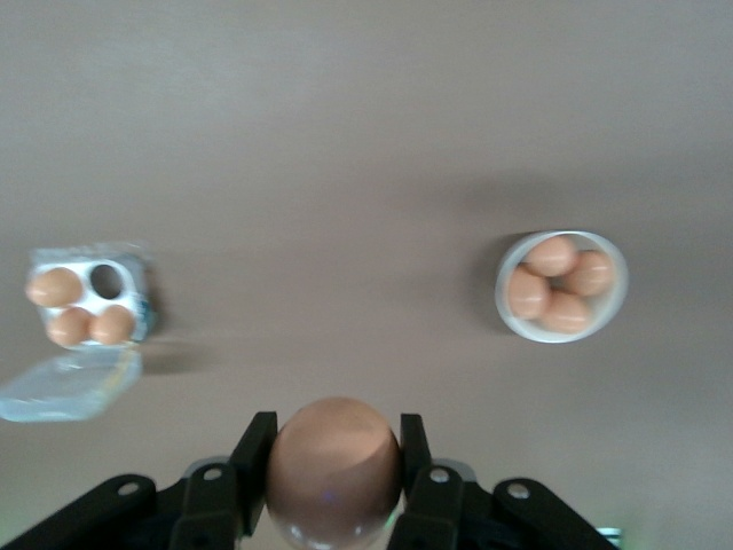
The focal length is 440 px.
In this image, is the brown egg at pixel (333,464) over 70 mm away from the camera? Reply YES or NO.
YES.
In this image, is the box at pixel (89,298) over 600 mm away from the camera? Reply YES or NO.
NO.
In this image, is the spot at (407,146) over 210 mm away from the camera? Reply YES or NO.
YES.
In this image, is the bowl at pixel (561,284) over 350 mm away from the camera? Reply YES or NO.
YES.
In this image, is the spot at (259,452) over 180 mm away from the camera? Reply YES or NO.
NO.
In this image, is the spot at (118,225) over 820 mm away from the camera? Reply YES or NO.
NO.
